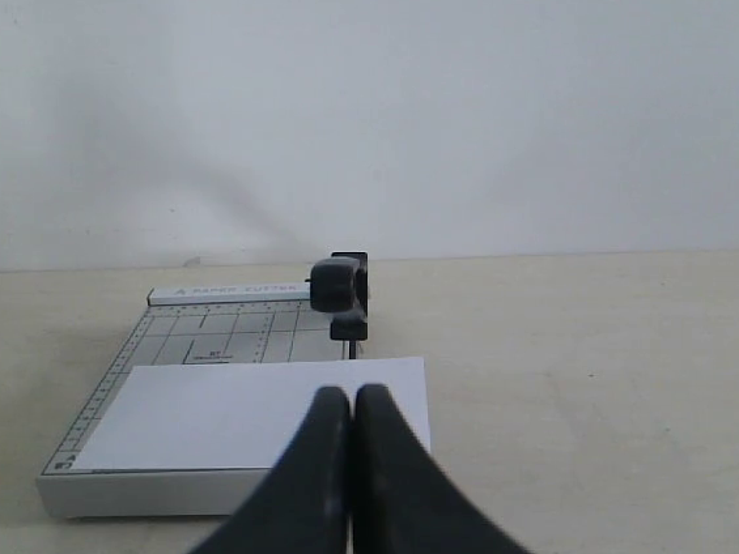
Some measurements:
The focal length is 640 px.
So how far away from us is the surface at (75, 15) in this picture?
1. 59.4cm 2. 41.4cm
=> 1
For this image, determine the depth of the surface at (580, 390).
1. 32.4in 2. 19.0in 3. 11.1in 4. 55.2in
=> 2
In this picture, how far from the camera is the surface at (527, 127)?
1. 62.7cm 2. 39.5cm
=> 1
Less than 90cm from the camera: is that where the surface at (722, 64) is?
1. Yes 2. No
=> 1
